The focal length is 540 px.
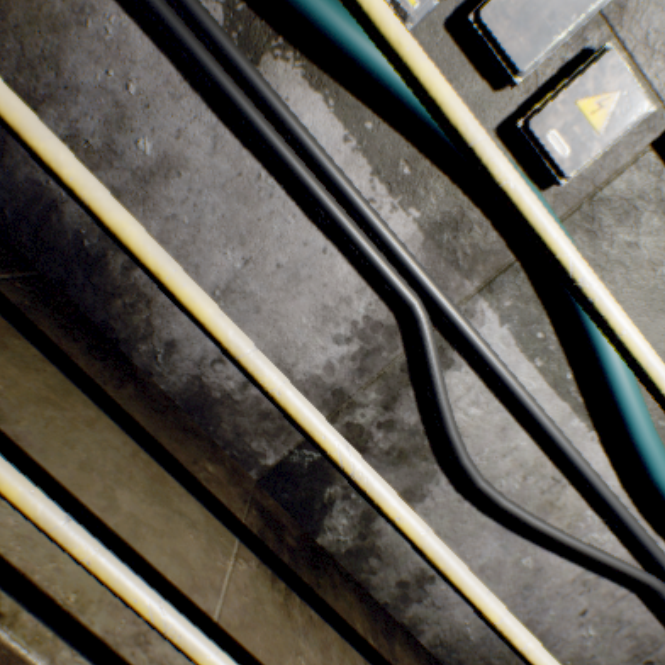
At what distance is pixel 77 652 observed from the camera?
43.3 inches

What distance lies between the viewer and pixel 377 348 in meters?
2.34

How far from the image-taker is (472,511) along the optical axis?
8.11 feet

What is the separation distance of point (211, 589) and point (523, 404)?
1449 mm

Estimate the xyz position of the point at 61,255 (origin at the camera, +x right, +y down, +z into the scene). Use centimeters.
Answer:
(-110, -31, 227)

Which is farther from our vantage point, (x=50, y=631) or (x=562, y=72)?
(x=562, y=72)

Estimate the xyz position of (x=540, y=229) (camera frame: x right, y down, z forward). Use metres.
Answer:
(0.33, -0.16, 0.87)

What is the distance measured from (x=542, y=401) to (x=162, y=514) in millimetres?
1644

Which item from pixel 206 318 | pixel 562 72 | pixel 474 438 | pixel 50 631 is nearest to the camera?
pixel 206 318

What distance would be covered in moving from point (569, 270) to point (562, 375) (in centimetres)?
163

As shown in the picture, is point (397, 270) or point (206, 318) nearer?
point (206, 318)

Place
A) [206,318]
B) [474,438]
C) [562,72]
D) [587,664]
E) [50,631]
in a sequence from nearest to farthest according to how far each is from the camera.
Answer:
[206,318], [50,631], [562,72], [474,438], [587,664]

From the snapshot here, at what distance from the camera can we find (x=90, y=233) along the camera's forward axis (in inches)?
88.7

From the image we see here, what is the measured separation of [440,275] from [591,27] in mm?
1044

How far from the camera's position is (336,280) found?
90.2 inches

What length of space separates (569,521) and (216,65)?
2455 mm

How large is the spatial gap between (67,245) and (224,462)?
110 cm

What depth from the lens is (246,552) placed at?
1.92m

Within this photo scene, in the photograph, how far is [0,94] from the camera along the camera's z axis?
832 millimetres

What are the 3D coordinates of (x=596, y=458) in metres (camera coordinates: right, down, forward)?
(1.21, 0.58, 2.43)

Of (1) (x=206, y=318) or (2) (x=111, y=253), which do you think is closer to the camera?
(1) (x=206, y=318)

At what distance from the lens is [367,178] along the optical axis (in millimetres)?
2217

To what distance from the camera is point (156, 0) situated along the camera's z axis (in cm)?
199
